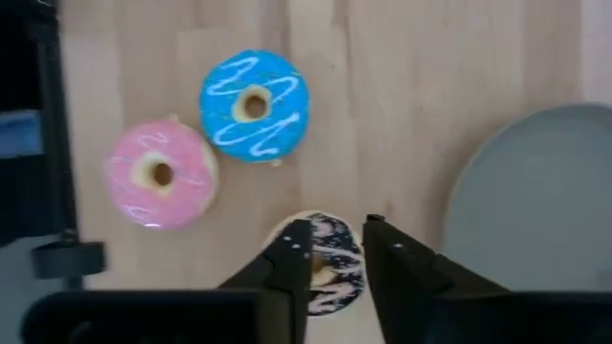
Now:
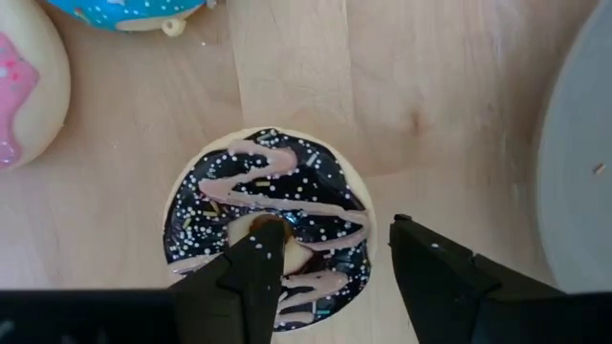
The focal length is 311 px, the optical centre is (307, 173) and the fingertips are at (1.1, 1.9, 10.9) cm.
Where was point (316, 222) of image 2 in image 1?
[340, 259]
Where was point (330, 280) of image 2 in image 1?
[345, 288]
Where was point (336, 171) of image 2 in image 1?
[349, 235]
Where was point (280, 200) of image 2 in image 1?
[323, 247]
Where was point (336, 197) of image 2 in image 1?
[349, 247]
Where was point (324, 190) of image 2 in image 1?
[344, 243]
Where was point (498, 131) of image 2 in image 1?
[431, 215]
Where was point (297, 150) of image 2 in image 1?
[332, 224]
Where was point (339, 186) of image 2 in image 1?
[350, 242]
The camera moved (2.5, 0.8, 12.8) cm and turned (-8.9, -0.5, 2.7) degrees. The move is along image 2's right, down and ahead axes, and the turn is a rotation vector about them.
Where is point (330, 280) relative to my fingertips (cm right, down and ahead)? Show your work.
Same point in image 1: (345, 288)
Lens distortion: small
Without the rotation = (345, 288) rotated by (8.9, 0.5, -2.7) degrees = (350, 234)
Parallax in y = 234 − 280 = -46 px
Pixels from centre = 234 − 173 = 61 px
Depth = (focal length × move down − pixels from centre × move ahead) ÷ parallax = (311 × 0.8 − 61 × 12.8) ÷ (-46) = (248.8 − 780.8) ÷ (-46) = -532 ÷ (-46) = 11.6 cm
Right of the camera = (x − centre x) × depth ÷ focal length = (330 − 307) × 11.6 ÷ 311 = 0.9 cm
Down from the camera = (y − centre y) × depth ÷ focal length = (280 − 173) × 11.6 ÷ 311 = 4.0 cm
From the fingertips = (right, down, depth) − fingertips = (0.9, 4.0, 11.6) − (1.1, 1.9, 10.9) = (-0.2, 2.1, 0.7) cm
Between the fingers? no
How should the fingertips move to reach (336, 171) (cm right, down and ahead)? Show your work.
Same point in image 1: (349, 235)
Lens distortion: small
Without the rotation = (349, 235) rotated by (8.9, 0.5, -2.7) degrees = (353, 184)
Parallax in x = 353 − 336 = 17 px
Pixels from centre = 353 − 307 = 46 px
Depth = (focal length × move right − pixels from centre × move ahead) ÷ parallax = (311 × 2.5 − 46 × 12.8) ÷ 17 = (777.5 − 588.8) ÷ 17 = 188.7 ÷ 17 = 11.1 cm
Right of the camera = (x − centre x) × depth ÷ focal length = (336 − 307) × 11.1 ÷ 311 = 1.0 cm
Down from the camera = (y − centre y) × depth ÷ focal length = (171 − 173) × 11.1 ÷ 311 = -0.1 cm
From the fingertips = (right, down, depth) − fingertips = (1.0, -0.1, 11.1) − (1.1, 1.9, 10.9) = (-0.1, -2.0, 0.2) cm
Between the fingers? maybe
